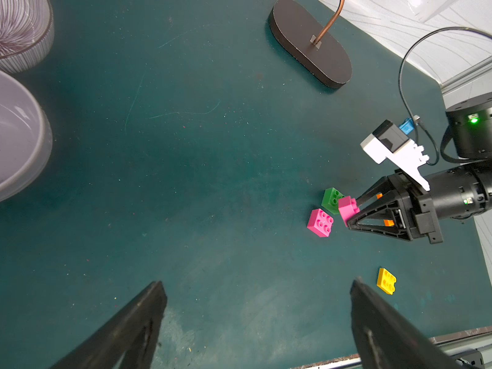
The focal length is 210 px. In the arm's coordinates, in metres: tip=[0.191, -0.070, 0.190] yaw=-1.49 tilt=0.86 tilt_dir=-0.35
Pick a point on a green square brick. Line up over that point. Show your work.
Green square brick: pixel (332, 199)
Going straight down, the gripper lands at: (195, 264)
Offset right in the picture ≈ 0.215 m
Offset up in the picture ≈ 0.091 m
Picture right, in the arm's axes = (cos(yaw), sin(yaw)) = (cos(-1.49), sin(-1.49)) = (0.081, -0.997)
Picture up, in the arm's axes = (-sin(yaw), cos(yaw)) = (0.997, 0.081)
Move = offset right * picture right + offset up * picture up = 0.215 * (0.081, -0.997) + 0.091 * (0.997, 0.081) = (0.108, -0.207) m
Target = tip + move = (0.191, -0.070) + (0.108, -0.207) = (0.299, -0.277) m
Distance to move = sqrt(0.108^2 + (-0.207)^2) = 0.233 m
Lined up before moving (within 0.02 m)? 0.233 >= 0.02, so no
